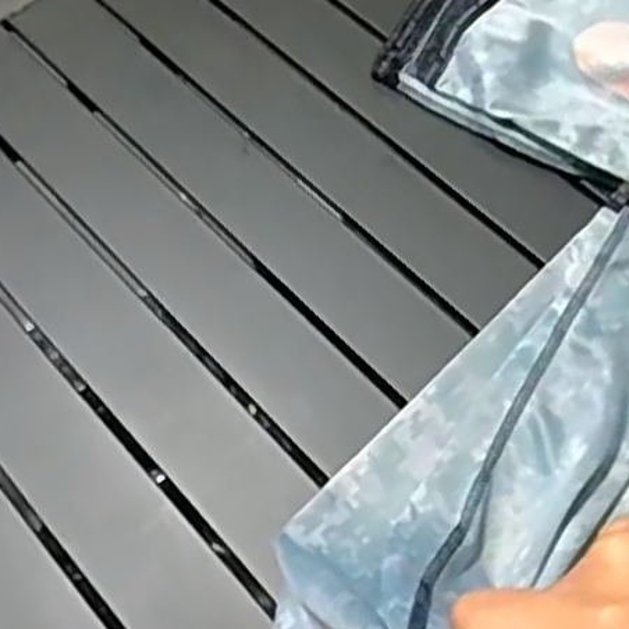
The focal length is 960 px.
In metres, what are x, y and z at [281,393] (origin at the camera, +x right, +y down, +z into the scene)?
(-0.017, 0.042, 0.519)

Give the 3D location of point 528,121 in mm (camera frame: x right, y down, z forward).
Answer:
(129, -116, 568)

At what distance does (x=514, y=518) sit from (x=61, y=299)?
279mm

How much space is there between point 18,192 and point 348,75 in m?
0.222

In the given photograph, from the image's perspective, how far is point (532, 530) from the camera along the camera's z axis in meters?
0.454

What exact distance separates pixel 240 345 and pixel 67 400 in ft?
0.312

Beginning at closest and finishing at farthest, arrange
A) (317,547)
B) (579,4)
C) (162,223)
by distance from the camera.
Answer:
1. (317,547)
2. (162,223)
3. (579,4)

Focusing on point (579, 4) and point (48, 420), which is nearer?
point (48, 420)

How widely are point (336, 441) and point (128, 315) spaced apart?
14.2 centimetres

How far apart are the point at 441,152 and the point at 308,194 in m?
0.095

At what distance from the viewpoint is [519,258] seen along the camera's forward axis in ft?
1.783

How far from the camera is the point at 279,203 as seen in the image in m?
0.579

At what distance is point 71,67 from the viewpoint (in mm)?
653

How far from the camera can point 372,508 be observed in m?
0.480

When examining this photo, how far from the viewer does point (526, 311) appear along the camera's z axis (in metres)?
0.516

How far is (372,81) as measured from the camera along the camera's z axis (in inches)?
24.43

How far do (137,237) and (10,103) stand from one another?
148 mm

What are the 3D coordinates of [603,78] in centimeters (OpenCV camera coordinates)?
(18.7, -15.3, 60.4)

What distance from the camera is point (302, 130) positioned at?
0.596m

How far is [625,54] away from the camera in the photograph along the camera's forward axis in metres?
0.609

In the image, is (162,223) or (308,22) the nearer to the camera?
(162,223)

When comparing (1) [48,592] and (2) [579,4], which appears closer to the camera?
(1) [48,592]

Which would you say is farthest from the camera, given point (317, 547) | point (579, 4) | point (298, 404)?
point (579, 4)
